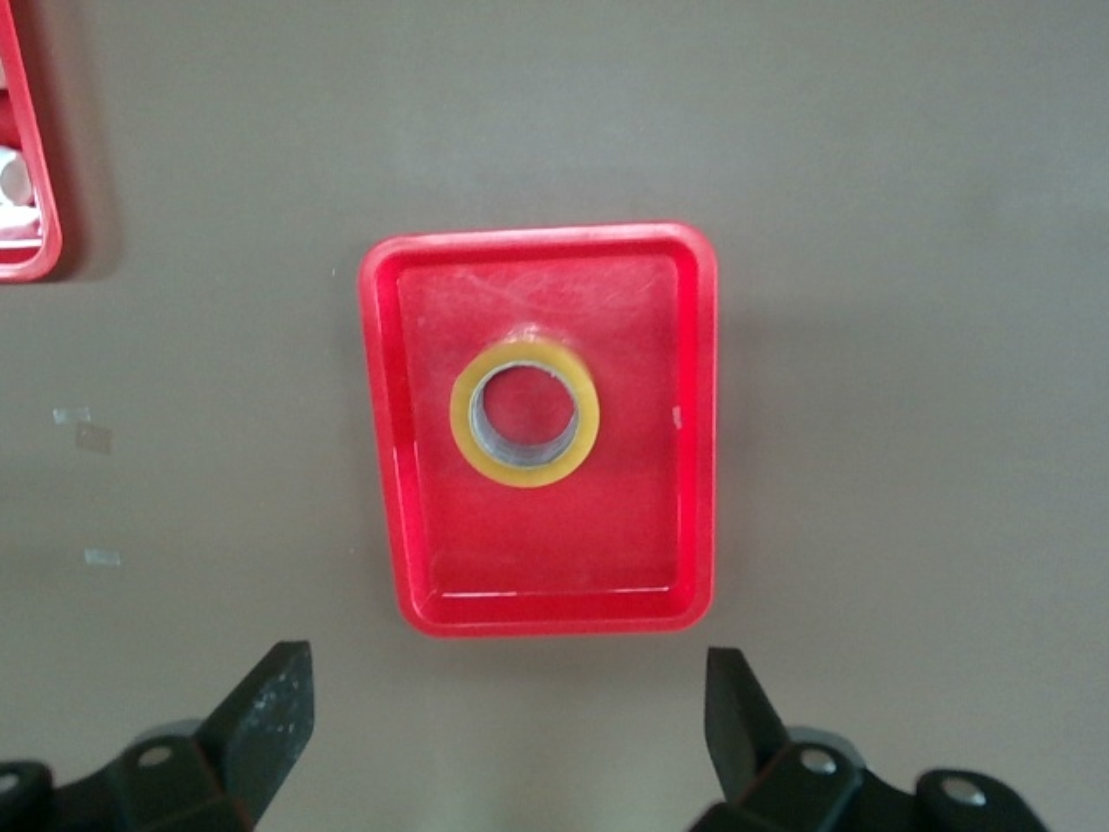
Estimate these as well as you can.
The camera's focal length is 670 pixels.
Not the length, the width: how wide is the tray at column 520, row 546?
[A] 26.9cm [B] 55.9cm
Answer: [A] 26.9cm
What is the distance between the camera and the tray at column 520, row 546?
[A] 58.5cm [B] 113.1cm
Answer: [A] 58.5cm
